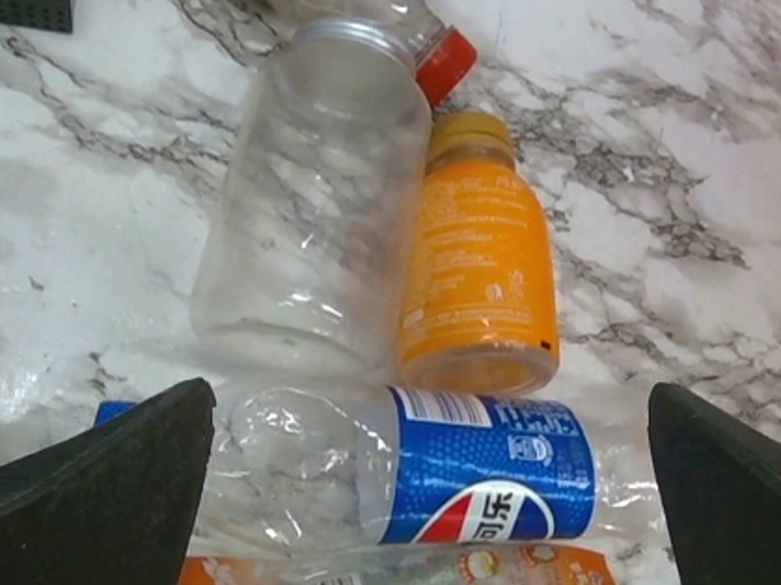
From the viewpoint of this photo, the orange-tinted bottle @ (479, 299) is 0.269 m away.
For the orange-tinted bottle @ (479, 299), the width is 0.054 m.
